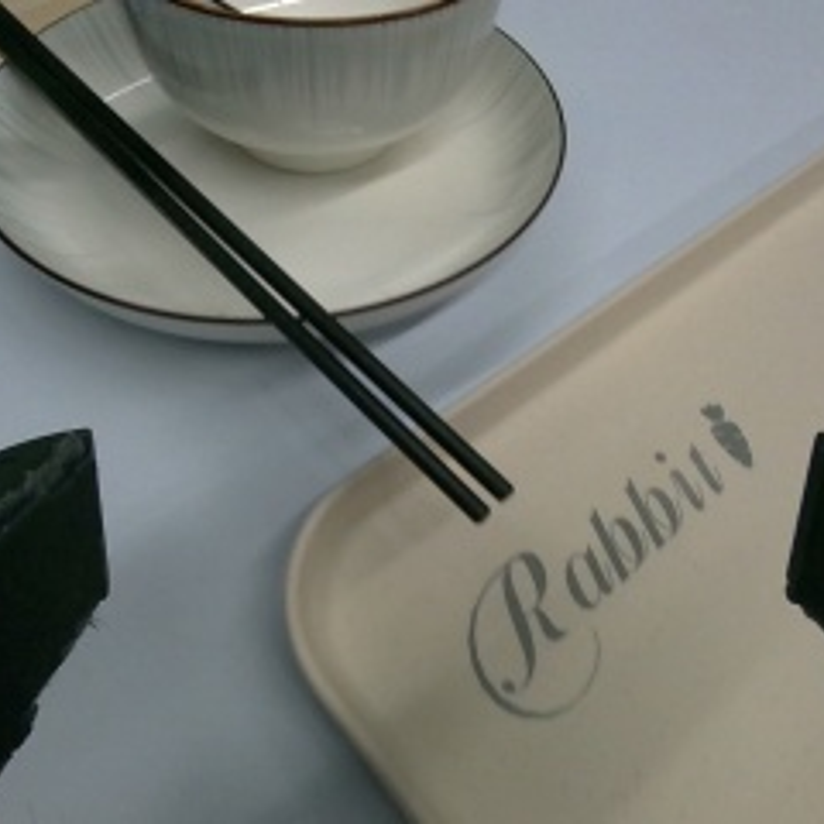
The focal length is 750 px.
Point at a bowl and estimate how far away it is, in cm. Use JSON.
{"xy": [314, 77], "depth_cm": 18.9}
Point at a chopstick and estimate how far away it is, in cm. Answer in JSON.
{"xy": [152, 176], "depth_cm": 20.7}
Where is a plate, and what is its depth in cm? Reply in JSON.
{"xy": [382, 231], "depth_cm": 23.5}
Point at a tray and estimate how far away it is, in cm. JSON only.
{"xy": [571, 671], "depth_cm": 16.6}
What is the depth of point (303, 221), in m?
0.237
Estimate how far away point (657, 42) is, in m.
0.325
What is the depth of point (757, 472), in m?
0.197
